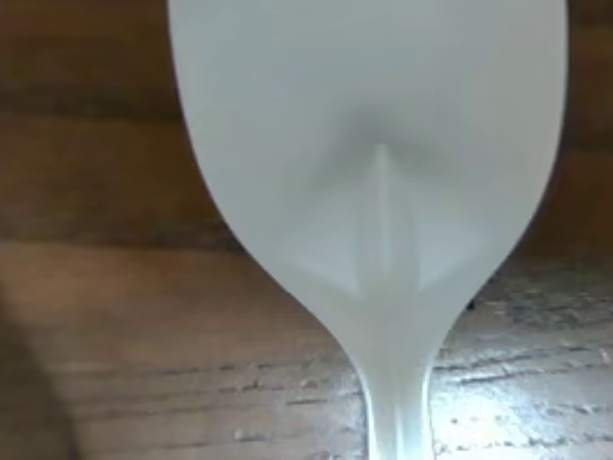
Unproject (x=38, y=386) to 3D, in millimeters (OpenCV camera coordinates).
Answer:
(-33, 20, 101)

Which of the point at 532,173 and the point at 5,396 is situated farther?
the point at 5,396

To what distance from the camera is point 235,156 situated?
0.082m

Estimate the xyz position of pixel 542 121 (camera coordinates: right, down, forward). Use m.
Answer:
(0.025, -0.012, 0.078)

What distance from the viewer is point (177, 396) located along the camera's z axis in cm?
10.0

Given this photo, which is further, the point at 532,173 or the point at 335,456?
the point at 335,456

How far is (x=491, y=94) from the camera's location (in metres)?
0.077

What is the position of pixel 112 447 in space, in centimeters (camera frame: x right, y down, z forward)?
(-2.5, 2.9, 10.3)

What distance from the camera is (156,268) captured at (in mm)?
95

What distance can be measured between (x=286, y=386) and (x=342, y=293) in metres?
0.018

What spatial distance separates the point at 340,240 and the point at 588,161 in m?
0.031

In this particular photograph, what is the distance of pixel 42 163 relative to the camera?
92 mm

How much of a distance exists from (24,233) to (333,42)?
4.4cm

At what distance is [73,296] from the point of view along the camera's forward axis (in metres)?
0.097

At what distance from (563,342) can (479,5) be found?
0.044 metres

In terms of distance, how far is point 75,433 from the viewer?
0.103 m

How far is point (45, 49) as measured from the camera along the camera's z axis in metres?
0.088

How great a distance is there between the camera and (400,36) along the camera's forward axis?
7.6 centimetres

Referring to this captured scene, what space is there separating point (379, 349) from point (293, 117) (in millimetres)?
31
